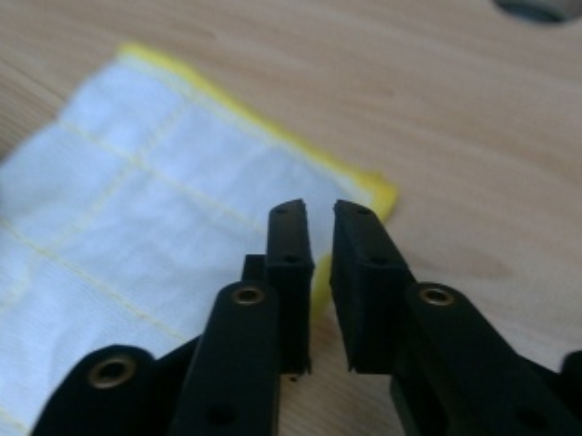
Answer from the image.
Is the point at (248, 104) more remote from the camera than the point at (184, 242)? -> Yep
Is the point at (273, 73) more remote from the camera than the point at (24, 306)? -> Yep
Is the point at (377, 371) more remote from the camera than the point at (388, 158)? -> Nope
From the point at (273, 73), how far is the point at (388, 158)? Answer in a sentence. -> In the real scene, the point at (273, 73) and the point at (388, 158) are separated by 7.2 cm, point to point.
Could you estimate how far the point at (57, 242) is from the camera? Answer in a sentence. -> Seen from the camera, the point at (57, 242) lies at a depth of 13.9 cm.
What's the as-the-crow-flies distance from the point at (24, 306) to the point at (377, 371)? Answer in a sentence. -> The 3D distance between the point at (24, 306) and the point at (377, 371) comes to 12.0 cm.
